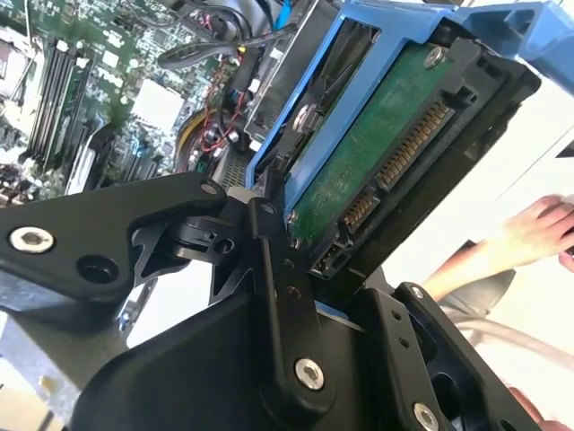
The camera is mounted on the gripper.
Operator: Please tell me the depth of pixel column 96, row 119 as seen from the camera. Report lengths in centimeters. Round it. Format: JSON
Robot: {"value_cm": 40}
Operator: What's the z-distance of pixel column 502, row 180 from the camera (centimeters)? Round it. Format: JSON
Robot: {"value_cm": 45}
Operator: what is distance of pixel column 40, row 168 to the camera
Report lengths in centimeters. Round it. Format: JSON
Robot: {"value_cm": 42}
